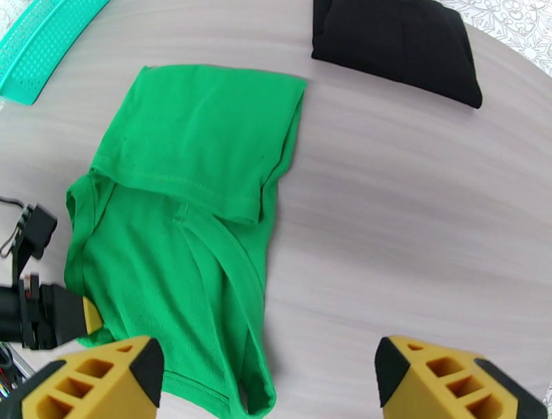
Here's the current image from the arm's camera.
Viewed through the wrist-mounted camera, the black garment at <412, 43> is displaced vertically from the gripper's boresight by 14.0 cm up.
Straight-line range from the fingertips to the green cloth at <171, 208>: 21.0 cm.
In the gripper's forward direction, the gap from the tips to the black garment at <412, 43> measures 26.0 cm.
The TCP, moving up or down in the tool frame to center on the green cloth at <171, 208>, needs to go 3.4 cm down.
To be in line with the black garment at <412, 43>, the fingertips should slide 15.9 cm right.
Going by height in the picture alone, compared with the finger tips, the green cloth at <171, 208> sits higher.
